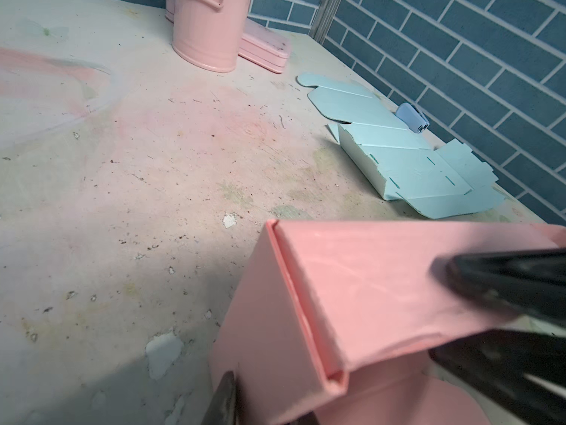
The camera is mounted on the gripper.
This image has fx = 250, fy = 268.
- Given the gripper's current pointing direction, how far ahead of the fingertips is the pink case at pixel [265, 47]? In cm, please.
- 41.9 cm
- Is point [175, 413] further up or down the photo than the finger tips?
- Down
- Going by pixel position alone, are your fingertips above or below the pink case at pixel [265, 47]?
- Below
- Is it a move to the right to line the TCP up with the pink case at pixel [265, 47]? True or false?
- True
